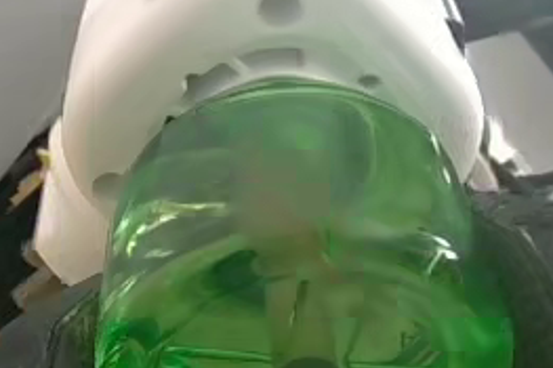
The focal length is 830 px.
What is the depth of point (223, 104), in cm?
9.9
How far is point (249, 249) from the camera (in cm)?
8.4
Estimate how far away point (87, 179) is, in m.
0.120
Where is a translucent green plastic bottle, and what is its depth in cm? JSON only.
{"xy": [305, 337], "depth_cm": 8.9}
